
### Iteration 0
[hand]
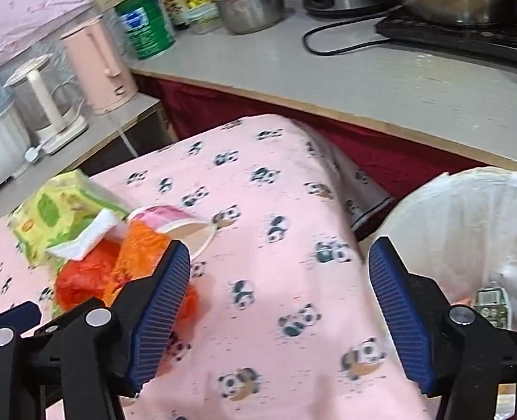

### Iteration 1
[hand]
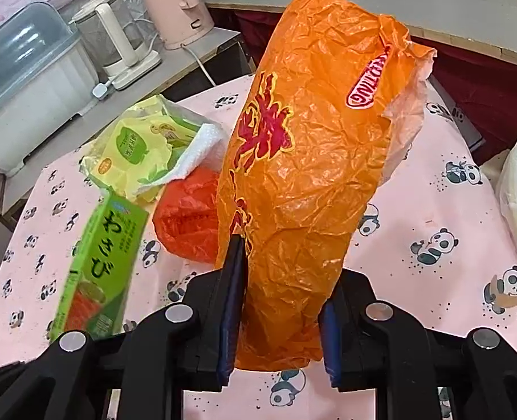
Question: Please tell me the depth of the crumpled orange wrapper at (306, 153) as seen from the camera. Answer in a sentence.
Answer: The distance from the camera to the crumpled orange wrapper at (306, 153) comes out to 8.8 cm.

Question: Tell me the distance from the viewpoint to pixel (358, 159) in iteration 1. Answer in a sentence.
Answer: The distance from the camera to pixel (358, 159) in iteration 1 comes out to 8.3 cm.

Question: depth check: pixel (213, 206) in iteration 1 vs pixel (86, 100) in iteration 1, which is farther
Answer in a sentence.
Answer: Of pixel (213, 206) in iteration 1 and pixel (86, 100) in iteration 1, the one with the larger depth is pixel (86, 100) in iteration 1.

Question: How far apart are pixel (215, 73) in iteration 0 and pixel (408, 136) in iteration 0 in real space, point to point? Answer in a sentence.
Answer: The straight-line distance between pixel (215, 73) in iteration 0 and pixel (408, 136) in iteration 0 is 42.9 cm.

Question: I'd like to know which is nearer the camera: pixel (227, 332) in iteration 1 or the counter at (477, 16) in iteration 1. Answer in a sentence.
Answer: Of the two, pixel (227, 332) in iteration 1 and the counter at (477, 16) in iteration 1, the one nearest the camera is pixel (227, 332) in iteration 1.

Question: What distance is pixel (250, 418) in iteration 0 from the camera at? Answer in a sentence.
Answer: Pixel (250, 418) in iteration 0 appears at a camera distance of 24.6 cm.

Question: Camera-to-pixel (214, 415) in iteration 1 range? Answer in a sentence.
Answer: Pixel (214, 415) in iteration 1 is at a depth of 23.1 cm.

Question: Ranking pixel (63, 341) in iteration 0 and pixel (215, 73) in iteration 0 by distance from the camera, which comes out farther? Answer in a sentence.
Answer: Of the two, pixel (63, 341) in iteration 0 and pixel (215, 73) in iteration 0, the farther is pixel (215, 73) in iteration 0.

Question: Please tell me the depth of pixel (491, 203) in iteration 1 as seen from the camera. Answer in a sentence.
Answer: The z-distance from the camera to pixel (491, 203) in iteration 1 is 23.8 cm.

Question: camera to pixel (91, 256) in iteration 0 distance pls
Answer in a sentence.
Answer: The distance between the lens and pixel (91, 256) in iteration 0 is 34.3 cm.

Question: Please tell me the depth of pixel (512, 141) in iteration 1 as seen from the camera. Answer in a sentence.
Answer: The camera is separated from pixel (512, 141) in iteration 1 by 48.8 cm.

